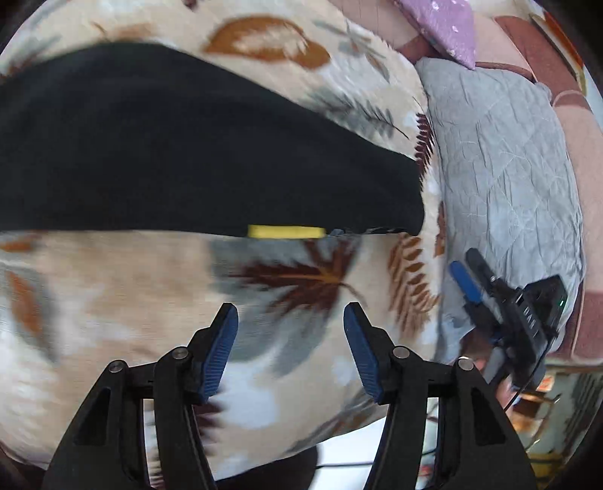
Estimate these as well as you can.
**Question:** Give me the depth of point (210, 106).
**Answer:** 5 inches.

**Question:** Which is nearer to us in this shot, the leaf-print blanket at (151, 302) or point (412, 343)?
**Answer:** The leaf-print blanket at (151, 302).

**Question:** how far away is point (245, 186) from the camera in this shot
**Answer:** 6 inches.

